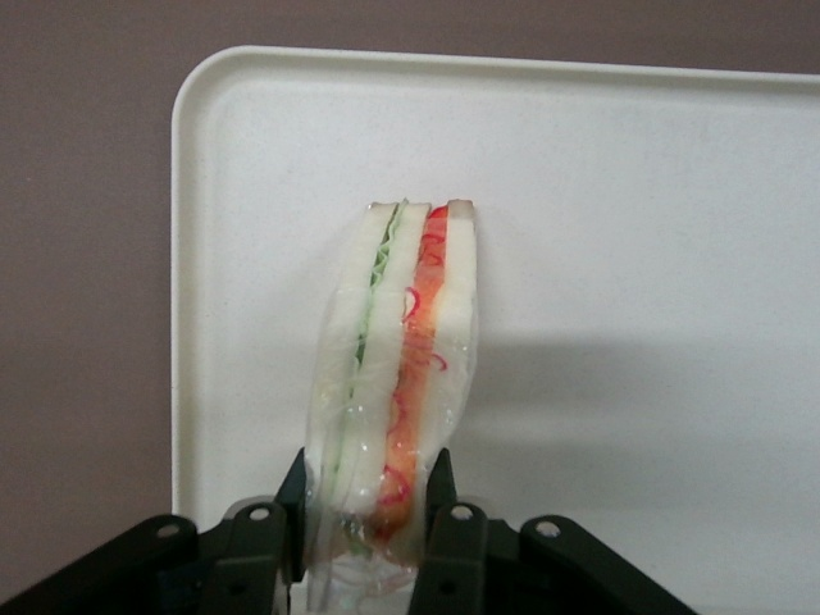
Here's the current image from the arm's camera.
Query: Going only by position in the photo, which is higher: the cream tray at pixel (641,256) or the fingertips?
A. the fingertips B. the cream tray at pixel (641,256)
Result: B
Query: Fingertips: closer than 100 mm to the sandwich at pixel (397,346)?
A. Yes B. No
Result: A
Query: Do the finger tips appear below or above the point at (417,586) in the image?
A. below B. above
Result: B
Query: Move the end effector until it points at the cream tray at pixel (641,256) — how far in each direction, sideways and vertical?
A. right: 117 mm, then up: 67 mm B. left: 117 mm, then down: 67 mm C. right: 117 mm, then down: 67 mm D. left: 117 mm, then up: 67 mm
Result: A
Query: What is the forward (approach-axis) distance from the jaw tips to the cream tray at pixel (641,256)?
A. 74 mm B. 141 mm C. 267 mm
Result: A
